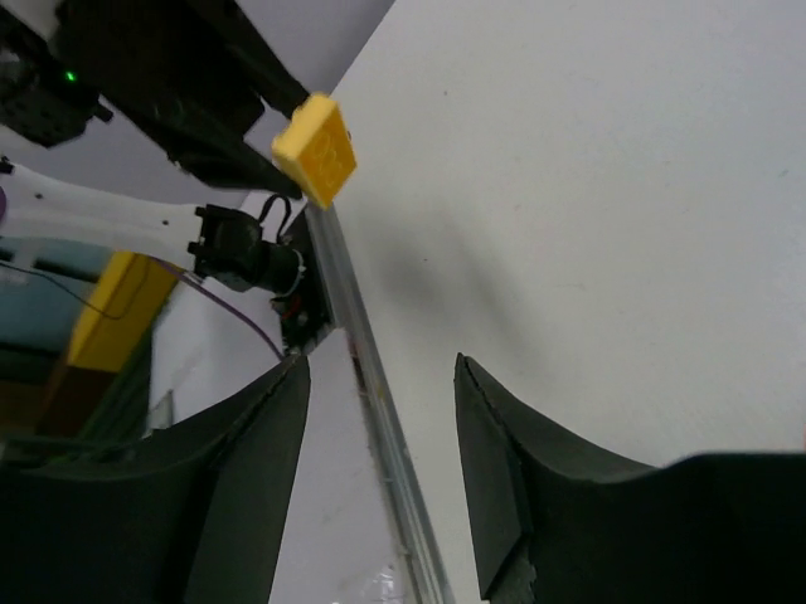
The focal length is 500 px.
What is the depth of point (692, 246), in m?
0.308
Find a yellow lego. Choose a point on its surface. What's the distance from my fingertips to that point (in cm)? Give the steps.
Where the fingertips would meet: pixel (382, 364), depth ≈ 14.9 cm
Yellow lego: pixel (311, 151), depth ≈ 21.5 cm
Ahead = object depth − fingertip depth = 21.5 − 14.9 = 6.6 cm
Right of the fingertips ≈ -3.4 cm
Down from the fingertips ≈ -8.5 cm
Straight-line distance = √(ahead² + right² + down²) = √(6.6² + (-3.4)² + (-8.5)²) = 11.3 cm
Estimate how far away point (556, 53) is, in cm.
43.5
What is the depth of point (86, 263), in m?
2.814
